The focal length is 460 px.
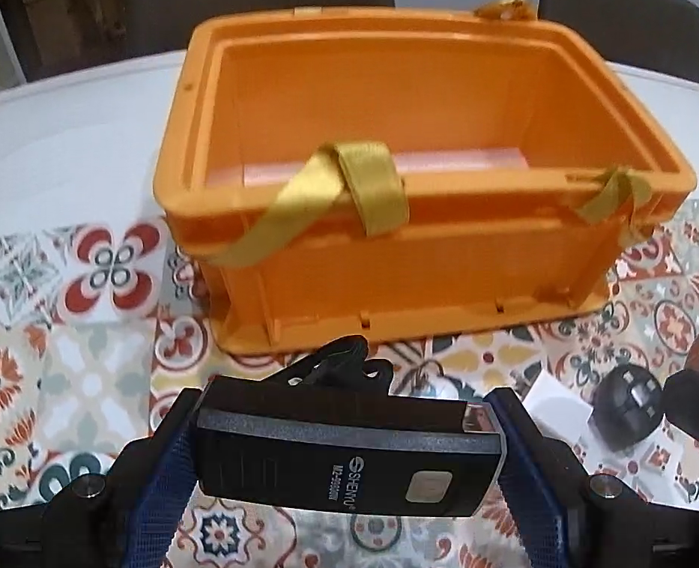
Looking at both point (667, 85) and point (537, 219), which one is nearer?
point (537, 219)

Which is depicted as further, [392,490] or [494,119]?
[494,119]

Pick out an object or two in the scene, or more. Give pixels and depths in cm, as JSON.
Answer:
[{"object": "crate", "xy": [412, 186], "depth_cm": 18.9}, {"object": "table", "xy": [67, 97], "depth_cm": 47.4}, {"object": "white block", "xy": [558, 405], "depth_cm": 26.4}, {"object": "tiled runner", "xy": [0, 358], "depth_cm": 28.3}, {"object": "black ball", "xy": [628, 415], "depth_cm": 25.7}, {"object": "yellow strap", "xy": [373, 190], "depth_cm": 18.1}]

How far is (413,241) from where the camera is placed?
0.701ft

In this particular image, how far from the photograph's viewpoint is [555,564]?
0.066 m

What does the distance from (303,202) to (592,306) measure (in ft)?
0.805

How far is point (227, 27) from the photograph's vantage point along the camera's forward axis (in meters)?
0.278

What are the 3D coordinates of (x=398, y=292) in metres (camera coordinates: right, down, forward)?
(0.030, 0.005, 0.281)

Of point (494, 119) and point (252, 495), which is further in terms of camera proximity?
point (494, 119)

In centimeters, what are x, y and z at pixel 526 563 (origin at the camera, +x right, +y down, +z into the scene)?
(10.8, 17.1, 22.8)

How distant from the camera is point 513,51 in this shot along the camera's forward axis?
1.030ft

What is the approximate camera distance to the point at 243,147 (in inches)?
14.27

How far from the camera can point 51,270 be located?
1.083 ft

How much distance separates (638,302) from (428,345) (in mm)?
194

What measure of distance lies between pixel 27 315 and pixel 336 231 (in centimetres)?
27.7

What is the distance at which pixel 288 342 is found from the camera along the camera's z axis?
0.949 ft

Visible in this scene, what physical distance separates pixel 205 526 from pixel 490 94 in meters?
0.380

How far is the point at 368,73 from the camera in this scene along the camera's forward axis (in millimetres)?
321
